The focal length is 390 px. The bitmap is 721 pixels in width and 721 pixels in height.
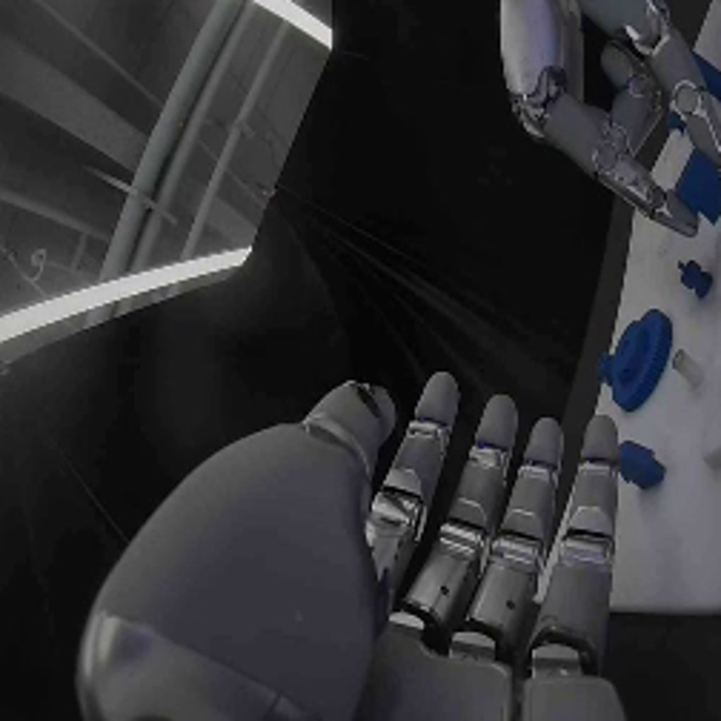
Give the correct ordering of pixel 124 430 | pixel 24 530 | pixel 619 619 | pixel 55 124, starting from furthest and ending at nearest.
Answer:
pixel 55 124 > pixel 124 430 > pixel 24 530 > pixel 619 619

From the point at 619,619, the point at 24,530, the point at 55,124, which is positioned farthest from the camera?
the point at 55,124

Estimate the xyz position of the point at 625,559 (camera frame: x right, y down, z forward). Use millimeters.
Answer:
(129, 73, 157)

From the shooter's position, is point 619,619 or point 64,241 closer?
point 619,619

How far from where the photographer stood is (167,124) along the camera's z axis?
2.064 m

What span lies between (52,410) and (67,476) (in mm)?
166

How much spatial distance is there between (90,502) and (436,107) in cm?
146.0

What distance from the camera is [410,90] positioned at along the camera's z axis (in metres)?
1.381

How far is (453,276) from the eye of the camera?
1351 mm

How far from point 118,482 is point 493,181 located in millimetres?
1314

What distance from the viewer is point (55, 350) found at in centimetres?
80.7

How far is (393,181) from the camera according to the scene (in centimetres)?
142.0

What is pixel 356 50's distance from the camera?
4.828 ft

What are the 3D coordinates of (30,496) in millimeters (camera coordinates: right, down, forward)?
(-605, 194, 535)

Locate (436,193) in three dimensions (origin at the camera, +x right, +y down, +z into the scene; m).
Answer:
(0.280, -0.483, 1.371)

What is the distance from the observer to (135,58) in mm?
1923

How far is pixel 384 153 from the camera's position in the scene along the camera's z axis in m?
1.429

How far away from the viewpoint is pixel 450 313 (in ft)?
4.331

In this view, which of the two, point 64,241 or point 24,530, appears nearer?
point 24,530

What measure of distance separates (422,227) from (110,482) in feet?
3.867

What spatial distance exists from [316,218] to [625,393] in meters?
1.417

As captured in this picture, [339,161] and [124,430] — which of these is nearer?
[124,430]

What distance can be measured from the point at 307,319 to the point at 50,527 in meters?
0.890
